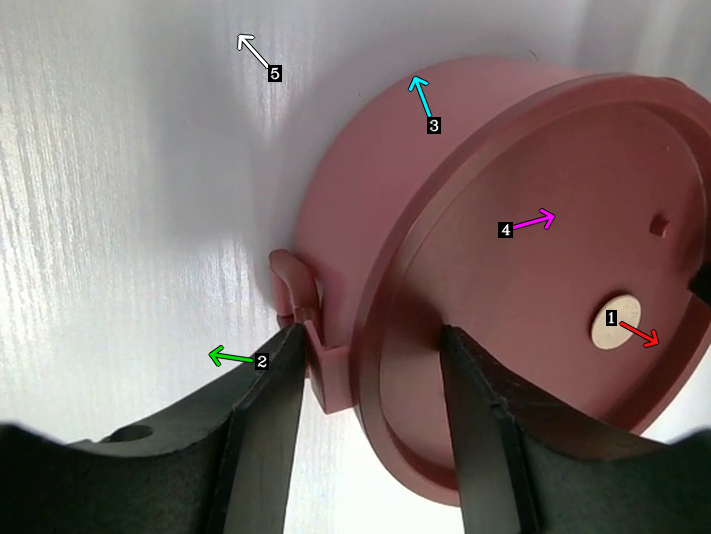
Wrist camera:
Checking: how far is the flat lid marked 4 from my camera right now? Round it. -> 0.14 metres
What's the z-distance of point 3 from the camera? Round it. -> 0.17 metres
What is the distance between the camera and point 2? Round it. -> 0.19 metres
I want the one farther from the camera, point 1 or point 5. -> point 1
